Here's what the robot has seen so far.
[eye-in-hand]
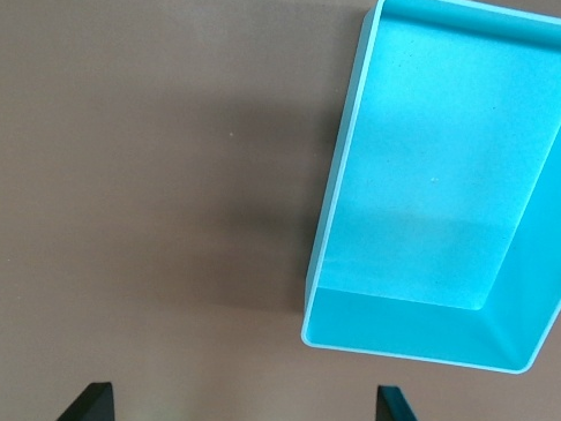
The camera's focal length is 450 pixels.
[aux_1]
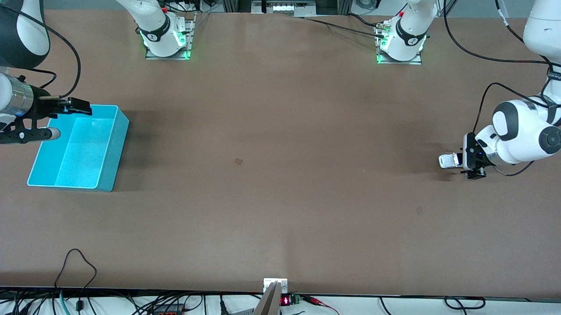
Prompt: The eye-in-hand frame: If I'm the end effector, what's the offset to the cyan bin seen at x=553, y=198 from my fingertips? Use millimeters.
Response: right 290, up 63, forward 289

